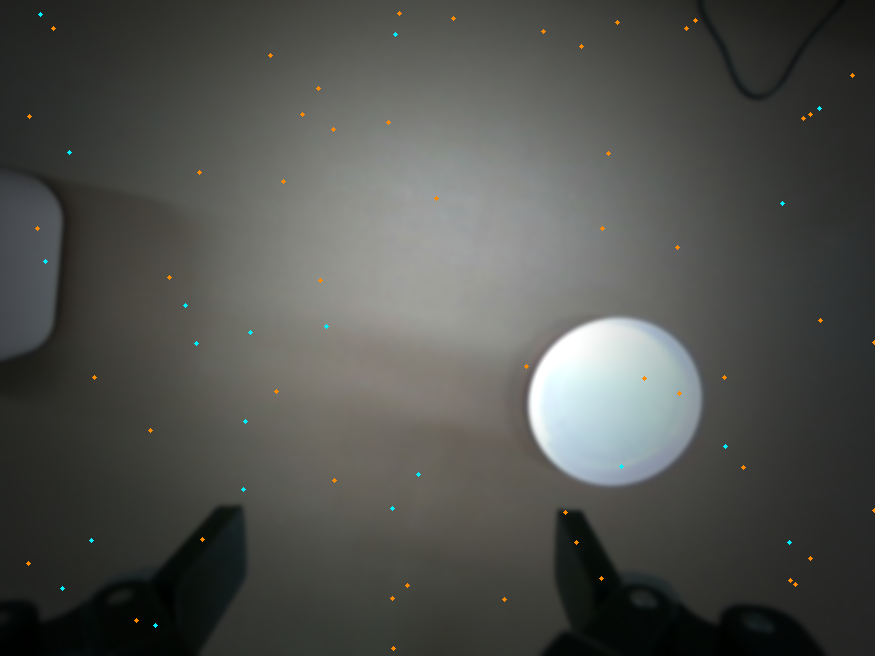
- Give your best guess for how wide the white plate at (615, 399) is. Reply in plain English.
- For the white plate at (615, 399), the width is 190 mm.
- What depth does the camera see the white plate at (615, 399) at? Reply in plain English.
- Along the camera's viewing axis, the white plate at (615, 399) is 587 mm out.
